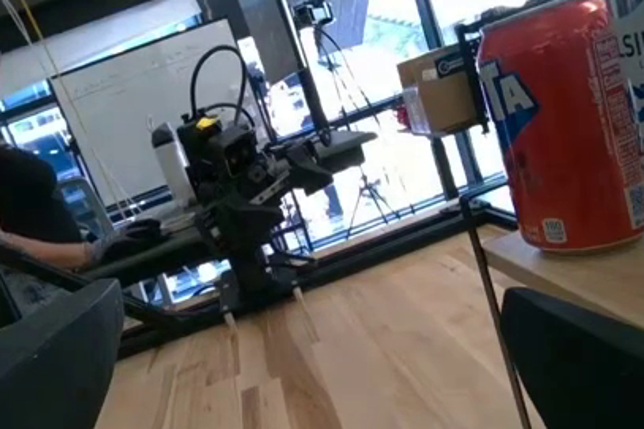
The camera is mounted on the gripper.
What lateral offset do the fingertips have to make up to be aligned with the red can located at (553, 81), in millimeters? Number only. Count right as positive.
+116
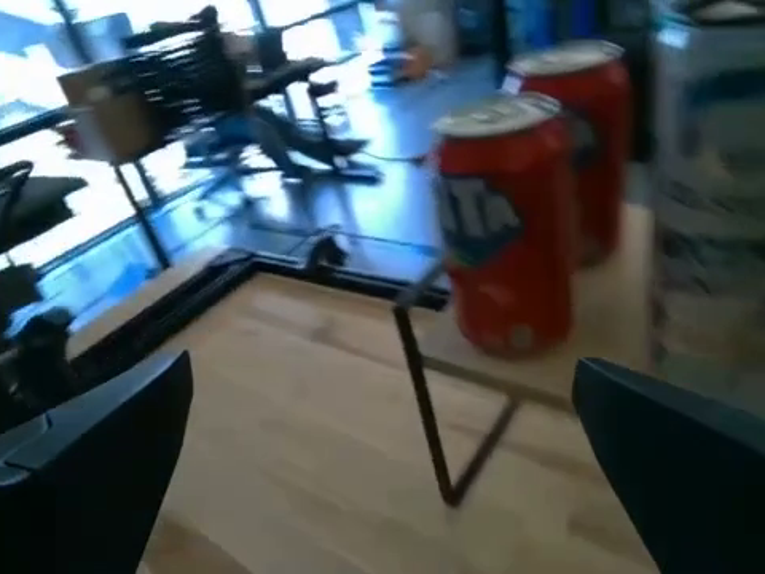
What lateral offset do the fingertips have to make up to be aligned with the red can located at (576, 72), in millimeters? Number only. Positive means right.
+109
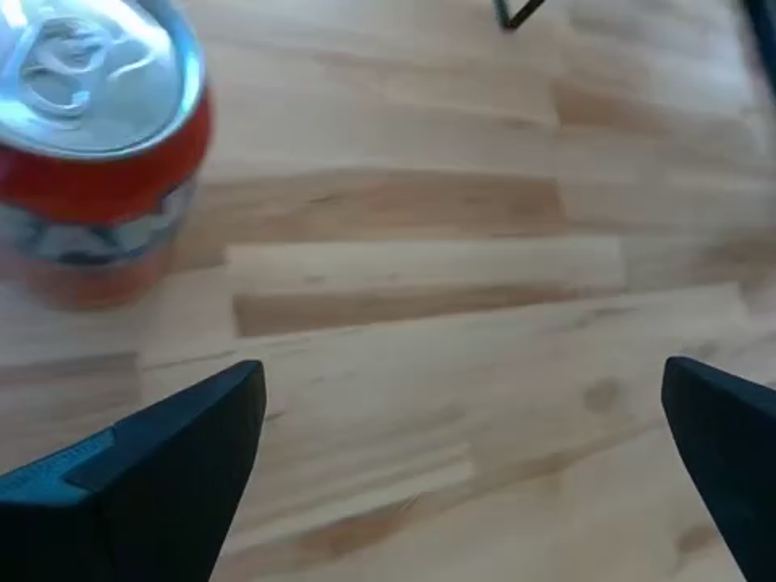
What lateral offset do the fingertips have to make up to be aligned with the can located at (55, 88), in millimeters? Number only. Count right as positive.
-89
